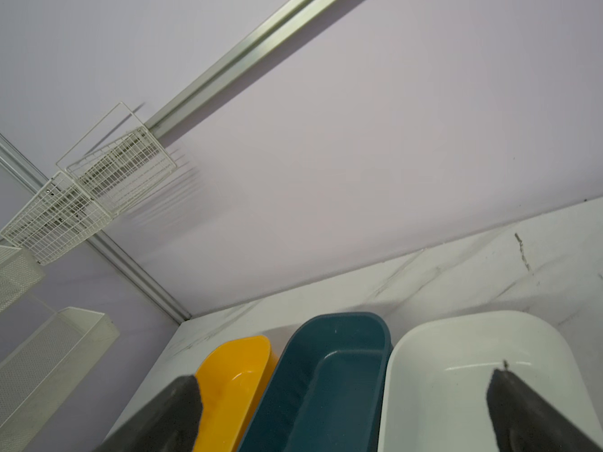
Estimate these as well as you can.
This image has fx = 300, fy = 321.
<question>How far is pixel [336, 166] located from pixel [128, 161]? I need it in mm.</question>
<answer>402mm</answer>
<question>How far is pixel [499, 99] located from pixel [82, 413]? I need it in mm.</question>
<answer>955mm</answer>
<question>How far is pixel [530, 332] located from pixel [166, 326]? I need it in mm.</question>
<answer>874mm</answer>
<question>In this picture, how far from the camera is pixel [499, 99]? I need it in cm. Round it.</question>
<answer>36cm</answer>
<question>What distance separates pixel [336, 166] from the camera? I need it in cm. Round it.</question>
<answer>50cm</answer>
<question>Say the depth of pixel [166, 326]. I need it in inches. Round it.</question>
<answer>35in</answer>
